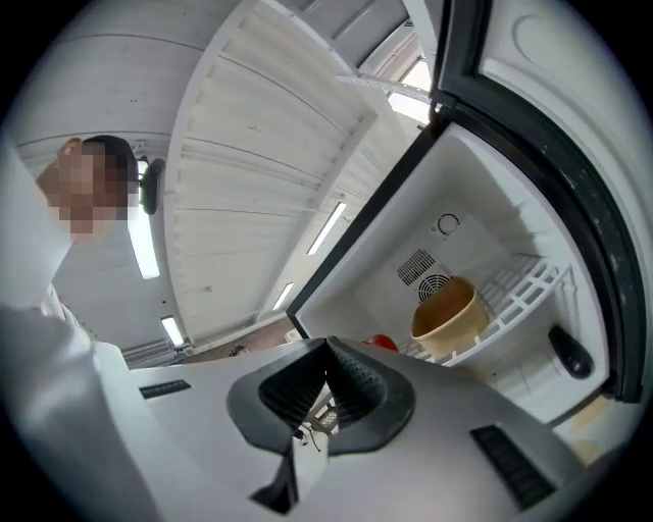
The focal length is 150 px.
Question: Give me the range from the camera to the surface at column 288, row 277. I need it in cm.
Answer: Close to 347.5 cm.

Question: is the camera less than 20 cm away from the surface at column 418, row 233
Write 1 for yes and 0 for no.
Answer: 0

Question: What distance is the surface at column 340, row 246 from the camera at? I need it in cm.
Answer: Roughly 20.8 cm.

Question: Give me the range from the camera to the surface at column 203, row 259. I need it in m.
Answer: Roughly 1.773 m.

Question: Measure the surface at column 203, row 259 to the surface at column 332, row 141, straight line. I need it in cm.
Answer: It's about 233.9 cm.

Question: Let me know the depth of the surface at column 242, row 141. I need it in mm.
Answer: The surface at column 242, row 141 sits about 1106 mm away.

